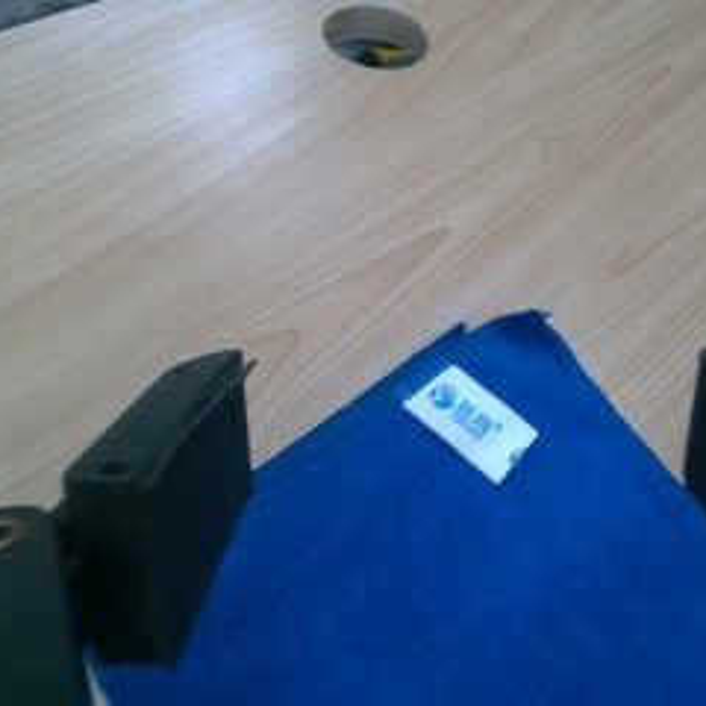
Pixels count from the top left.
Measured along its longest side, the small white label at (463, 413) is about 0.035 metres.
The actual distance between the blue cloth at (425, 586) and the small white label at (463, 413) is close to 0.052 metres.
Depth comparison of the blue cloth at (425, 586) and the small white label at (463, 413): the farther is the small white label.
